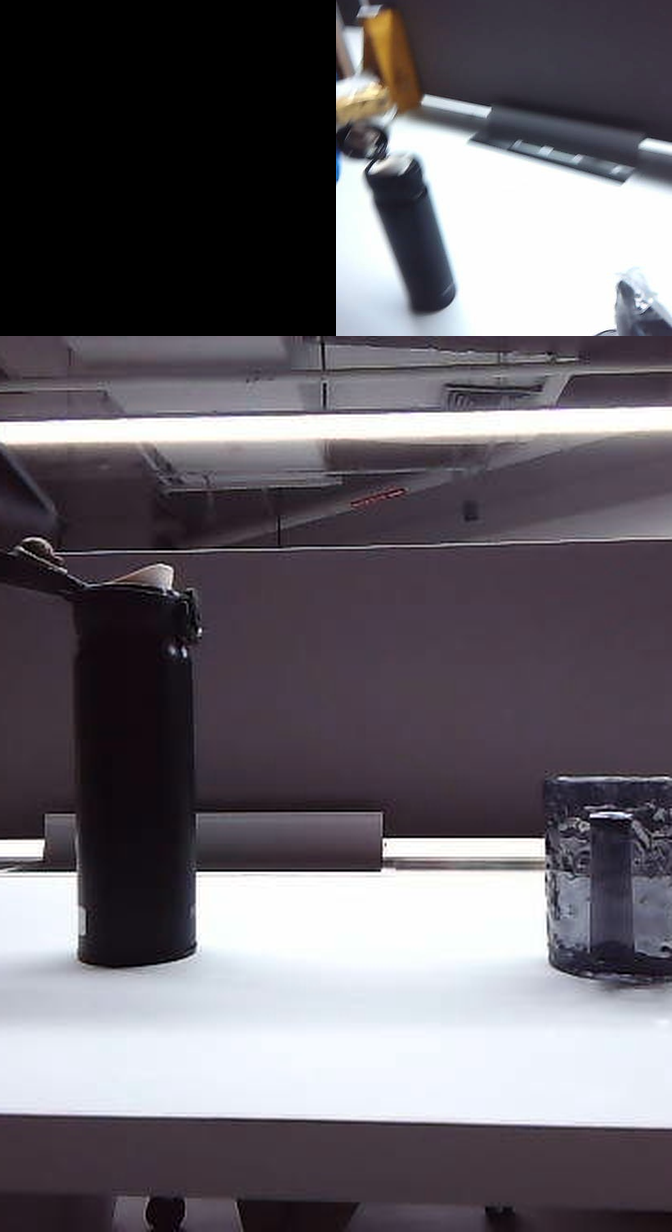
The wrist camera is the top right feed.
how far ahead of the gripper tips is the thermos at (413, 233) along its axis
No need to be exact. Approximately 23 cm.
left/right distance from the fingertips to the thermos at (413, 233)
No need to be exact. From here, 10 cm to the left.
